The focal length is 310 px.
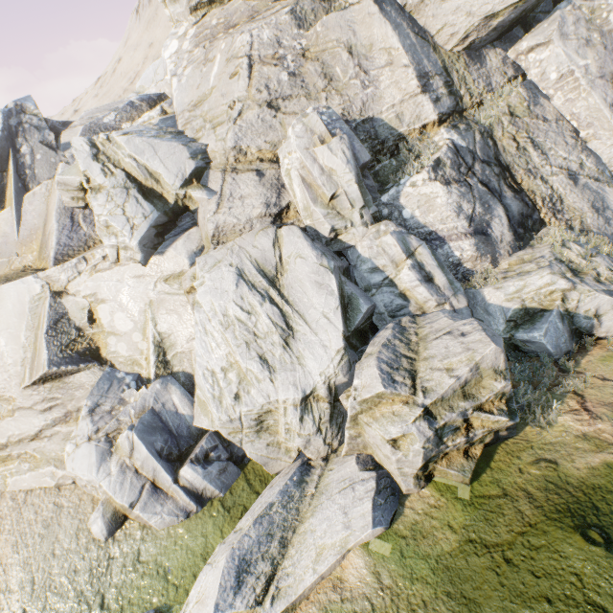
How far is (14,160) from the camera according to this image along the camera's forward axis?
524 inches

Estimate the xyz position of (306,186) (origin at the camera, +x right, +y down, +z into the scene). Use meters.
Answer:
(0.01, -3.68, 9.39)

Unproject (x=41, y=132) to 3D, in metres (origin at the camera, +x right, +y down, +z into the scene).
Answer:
(-11.58, -7.60, 13.41)

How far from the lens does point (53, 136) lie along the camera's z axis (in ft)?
43.6

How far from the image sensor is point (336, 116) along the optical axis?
9484 millimetres

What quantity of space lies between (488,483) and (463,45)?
1393 centimetres

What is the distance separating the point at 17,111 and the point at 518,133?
815 inches

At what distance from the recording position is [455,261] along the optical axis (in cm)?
916

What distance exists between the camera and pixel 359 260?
30.3 ft

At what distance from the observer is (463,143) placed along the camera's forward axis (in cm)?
995

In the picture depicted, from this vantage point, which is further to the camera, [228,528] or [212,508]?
[212,508]

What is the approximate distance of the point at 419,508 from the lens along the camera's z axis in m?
6.12

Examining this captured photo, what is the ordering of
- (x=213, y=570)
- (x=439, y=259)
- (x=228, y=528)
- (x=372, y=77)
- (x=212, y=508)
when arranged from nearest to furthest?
(x=213, y=570), (x=228, y=528), (x=212, y=508), (x=439, y=259), (x=372, y=77)

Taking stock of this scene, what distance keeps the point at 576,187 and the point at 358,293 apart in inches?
339

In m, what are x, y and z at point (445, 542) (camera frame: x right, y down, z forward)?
(2.49, 4.22, 5.47)

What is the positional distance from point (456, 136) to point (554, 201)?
154 inches

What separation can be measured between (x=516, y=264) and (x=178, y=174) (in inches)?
440

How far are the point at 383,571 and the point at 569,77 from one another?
1520cm

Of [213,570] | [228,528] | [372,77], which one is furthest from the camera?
[372,77]

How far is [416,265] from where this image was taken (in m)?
8.60

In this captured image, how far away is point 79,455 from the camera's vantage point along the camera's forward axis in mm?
8961

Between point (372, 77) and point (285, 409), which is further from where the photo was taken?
point (372, 77)

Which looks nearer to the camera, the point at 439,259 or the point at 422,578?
the point at 422,578
